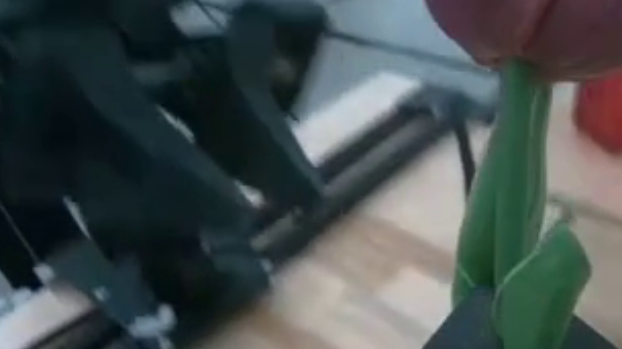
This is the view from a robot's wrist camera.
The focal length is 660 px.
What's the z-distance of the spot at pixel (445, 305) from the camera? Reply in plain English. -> 540 millimeters.
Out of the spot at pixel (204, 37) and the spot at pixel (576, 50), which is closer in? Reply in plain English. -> The spot at pixel (576, 50).
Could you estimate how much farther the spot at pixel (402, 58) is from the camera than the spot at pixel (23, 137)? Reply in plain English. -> About 2653 millimeters.
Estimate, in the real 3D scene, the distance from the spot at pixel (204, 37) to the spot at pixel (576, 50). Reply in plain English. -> The distance is about 205 millimeters.
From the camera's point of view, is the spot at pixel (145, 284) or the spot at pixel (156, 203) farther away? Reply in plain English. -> The farther one is the spot at pixel (145, 284).
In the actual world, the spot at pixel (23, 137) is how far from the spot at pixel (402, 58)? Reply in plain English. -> About 2743 millimeters apart.
